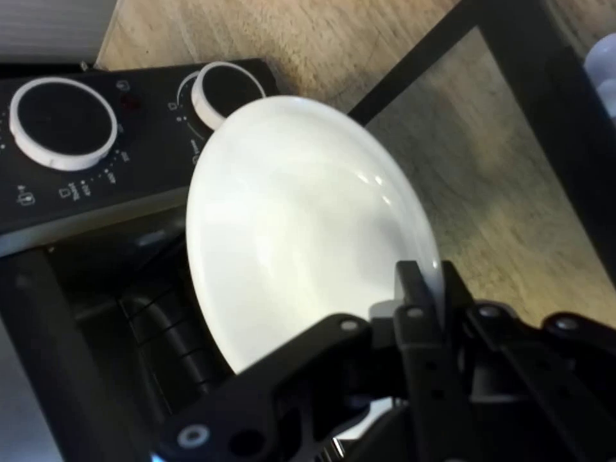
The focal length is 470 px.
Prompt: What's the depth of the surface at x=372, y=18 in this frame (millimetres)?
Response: 276

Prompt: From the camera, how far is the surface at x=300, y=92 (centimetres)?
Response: 33

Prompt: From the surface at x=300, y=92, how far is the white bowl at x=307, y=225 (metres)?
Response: 0.16

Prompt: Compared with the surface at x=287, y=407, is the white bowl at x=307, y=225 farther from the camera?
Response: yes

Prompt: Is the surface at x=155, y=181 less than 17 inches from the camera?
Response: yes

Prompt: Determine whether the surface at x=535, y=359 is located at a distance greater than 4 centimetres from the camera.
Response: yes

